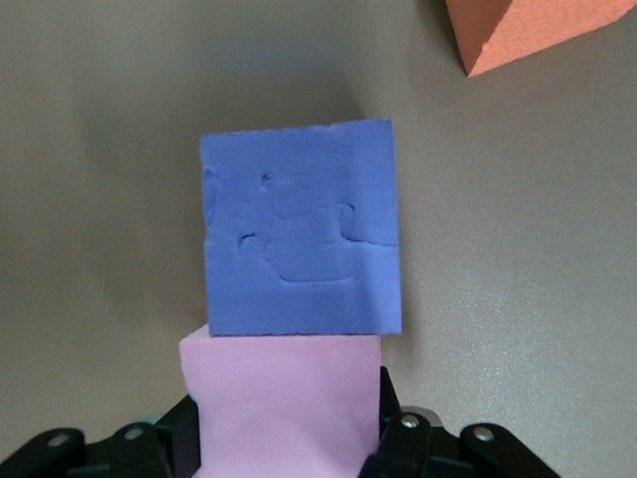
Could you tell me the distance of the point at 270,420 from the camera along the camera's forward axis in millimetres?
115

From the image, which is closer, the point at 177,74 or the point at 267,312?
the point at 267,312

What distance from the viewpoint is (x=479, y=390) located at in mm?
164

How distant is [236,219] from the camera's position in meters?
0.12

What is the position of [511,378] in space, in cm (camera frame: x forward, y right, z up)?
(16.2, 8.1, -5.8)

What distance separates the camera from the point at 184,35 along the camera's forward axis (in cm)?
18.1

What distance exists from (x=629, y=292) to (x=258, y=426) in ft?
0.50

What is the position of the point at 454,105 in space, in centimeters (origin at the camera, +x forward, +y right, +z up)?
(16.3, 5.7, 5.6)

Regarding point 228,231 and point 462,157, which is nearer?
point 228,231

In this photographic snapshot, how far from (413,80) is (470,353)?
11.9 cm

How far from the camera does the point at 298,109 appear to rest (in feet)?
0.57

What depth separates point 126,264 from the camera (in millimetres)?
187

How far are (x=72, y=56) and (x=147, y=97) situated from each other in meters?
0.04

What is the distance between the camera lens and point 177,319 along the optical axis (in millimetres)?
184

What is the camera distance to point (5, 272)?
0.20m

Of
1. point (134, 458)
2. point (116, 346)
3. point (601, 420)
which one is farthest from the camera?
point (116, 346)

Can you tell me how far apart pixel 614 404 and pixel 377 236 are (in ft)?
0.44

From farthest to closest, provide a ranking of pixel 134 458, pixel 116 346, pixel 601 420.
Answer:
1. pixel 116 346
2. pixel 601 420
3. pixel 134 458

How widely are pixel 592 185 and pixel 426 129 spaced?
70mm

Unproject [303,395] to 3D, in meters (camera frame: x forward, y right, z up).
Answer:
(0.112, -0.004, -0.045)

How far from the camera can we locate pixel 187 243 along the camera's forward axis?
0.599 ft

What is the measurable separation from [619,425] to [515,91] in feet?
0.47

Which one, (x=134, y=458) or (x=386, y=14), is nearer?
(x=134, y=458)
